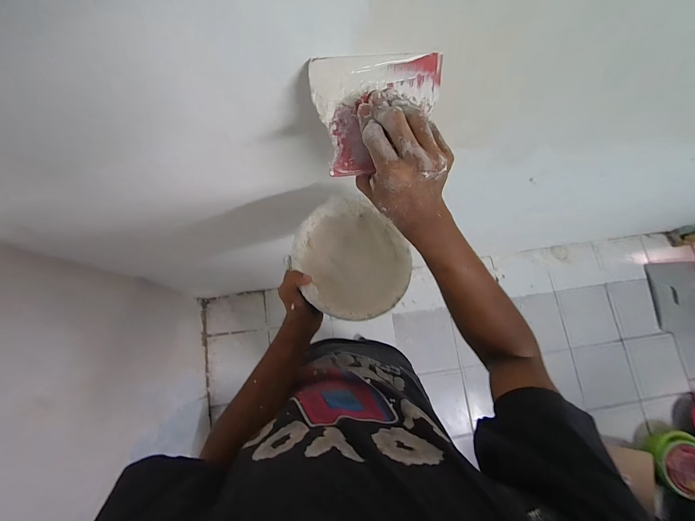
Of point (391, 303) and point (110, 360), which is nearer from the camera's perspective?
point (391, 303)

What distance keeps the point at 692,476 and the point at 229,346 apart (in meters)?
2.02

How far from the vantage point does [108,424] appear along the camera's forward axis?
2.671 ft

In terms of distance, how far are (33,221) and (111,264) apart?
21.9cm

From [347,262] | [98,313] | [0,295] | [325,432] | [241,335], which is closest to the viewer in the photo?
[325,432]

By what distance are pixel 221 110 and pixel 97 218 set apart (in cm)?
45.4

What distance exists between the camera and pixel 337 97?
273 millimetres

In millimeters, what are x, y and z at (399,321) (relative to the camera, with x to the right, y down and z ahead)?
(251, 291, 1418)

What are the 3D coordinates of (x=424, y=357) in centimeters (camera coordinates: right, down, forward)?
(35.7, 44.8, 136.5)

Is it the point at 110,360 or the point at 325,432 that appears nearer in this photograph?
the point at 325,432

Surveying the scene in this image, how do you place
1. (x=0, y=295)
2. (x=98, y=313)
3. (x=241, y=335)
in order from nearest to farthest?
(x=0, y=295)
(x=98, y=313)
(x=241, y=335)

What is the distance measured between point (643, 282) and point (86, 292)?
2.25 m

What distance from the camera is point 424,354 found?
4.481 feet

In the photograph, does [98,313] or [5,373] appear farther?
[98,313]

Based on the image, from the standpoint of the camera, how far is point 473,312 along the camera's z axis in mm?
355

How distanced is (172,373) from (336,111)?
107.1 cm

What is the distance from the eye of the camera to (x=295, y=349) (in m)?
0.44

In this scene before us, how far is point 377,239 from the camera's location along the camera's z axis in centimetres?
51.5

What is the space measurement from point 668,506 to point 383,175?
2.13m

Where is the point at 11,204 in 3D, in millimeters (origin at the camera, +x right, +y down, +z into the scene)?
(-631, -105, 554)

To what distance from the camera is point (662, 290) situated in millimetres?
1451

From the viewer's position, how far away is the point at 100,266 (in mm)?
777

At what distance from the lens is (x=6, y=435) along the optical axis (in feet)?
2.00
